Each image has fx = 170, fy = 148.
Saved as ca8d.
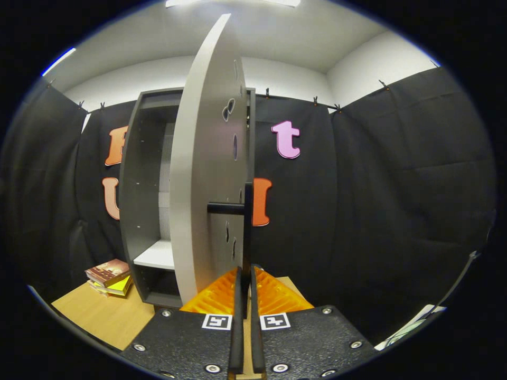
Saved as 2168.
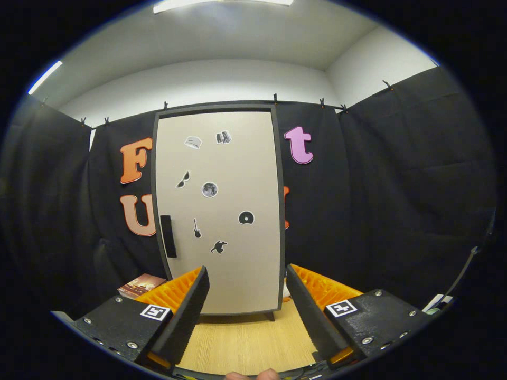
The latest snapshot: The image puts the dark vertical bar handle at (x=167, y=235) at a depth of 356 millimeters.
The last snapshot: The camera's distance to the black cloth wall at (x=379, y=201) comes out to 847 millimeters.
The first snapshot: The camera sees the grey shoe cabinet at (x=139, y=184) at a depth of 481 millimeters.
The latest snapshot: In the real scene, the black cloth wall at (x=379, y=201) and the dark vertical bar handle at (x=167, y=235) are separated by 1085 millimeters, point to point.
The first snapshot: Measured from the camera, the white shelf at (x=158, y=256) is 454 millimeters away.
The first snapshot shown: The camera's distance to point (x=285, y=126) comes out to 947 millimeters.
